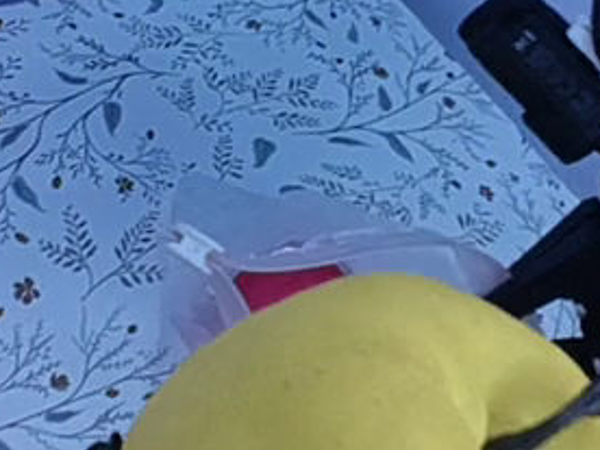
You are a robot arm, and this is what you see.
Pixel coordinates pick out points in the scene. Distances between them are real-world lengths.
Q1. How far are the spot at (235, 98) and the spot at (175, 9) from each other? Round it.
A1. Straight line: 11 cm.

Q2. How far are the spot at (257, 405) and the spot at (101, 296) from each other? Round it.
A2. Straight line: 39 cm.

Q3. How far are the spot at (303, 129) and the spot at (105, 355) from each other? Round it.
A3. Straight line: 26 cm.

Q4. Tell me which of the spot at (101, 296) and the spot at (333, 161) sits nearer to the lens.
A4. The spot at (101, 296) is closest.

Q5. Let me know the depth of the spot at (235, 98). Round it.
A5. The camera is 58 cm from the spot at (235, 98).

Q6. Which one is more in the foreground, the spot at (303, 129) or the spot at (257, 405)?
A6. The spot at (257, 405) is closer to the camera.

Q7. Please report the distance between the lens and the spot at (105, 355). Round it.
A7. The spot at (105, 355) sits about 43 cm away.

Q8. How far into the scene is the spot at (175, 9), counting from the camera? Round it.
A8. 61 cm or so.

